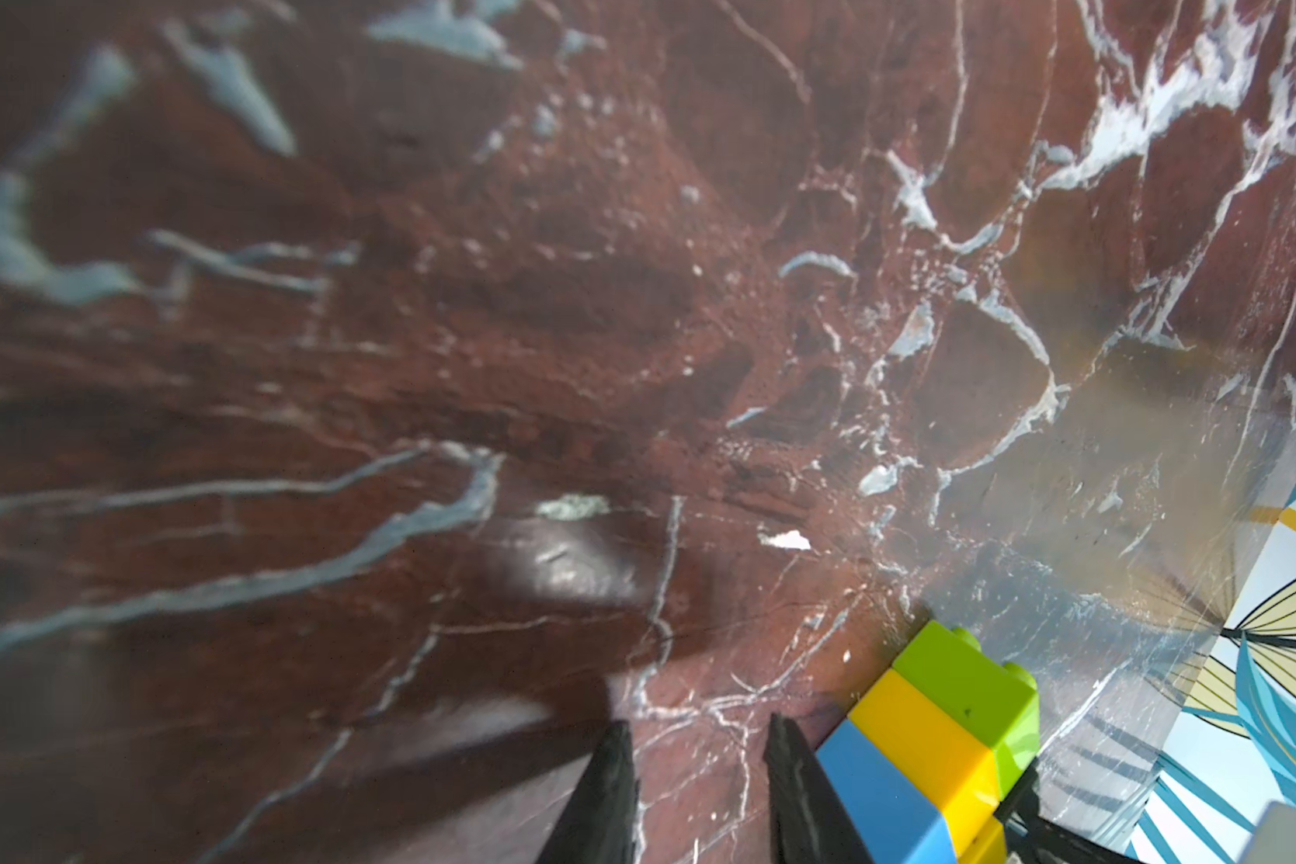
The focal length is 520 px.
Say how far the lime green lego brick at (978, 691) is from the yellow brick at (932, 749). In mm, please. Roughly 21 millimeters in a straight line.
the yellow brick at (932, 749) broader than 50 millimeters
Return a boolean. false
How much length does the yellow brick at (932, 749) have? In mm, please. It measures roughly 51 millimeters.
